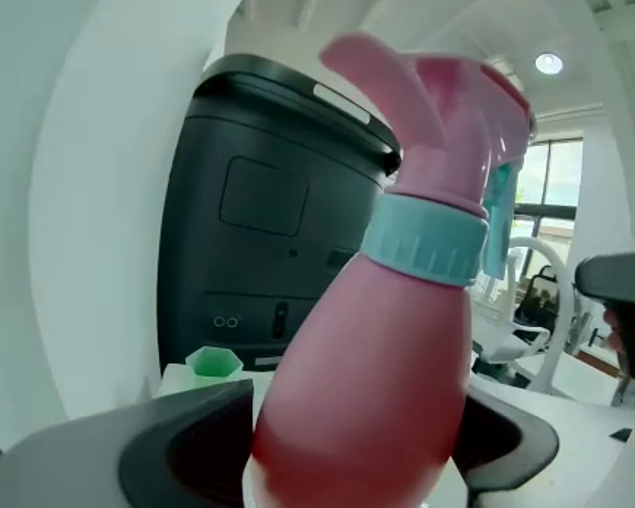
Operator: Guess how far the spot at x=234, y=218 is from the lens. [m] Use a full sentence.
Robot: The camera sees the spot at x=234, y=218 at a depth of 0.408 m.
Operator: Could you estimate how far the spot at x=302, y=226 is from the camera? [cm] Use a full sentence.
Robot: The spot at x=302, y=226 is at a depth of 46.7 cm.
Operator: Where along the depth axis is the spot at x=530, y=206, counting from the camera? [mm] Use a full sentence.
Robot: The spot at x=530, y=206 sits 3731 mm from the camera.
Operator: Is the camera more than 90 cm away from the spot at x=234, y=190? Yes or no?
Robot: No.
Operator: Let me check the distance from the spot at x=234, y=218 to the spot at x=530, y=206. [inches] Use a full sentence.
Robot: The vector from the spot at x=234, y=218 to the spot at x=530, y=206 has a length of 240.5 in.
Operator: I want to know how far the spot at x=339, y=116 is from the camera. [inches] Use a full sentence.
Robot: Looking through the camera, the spot at x=339, y=116 is about 15.7 in away.
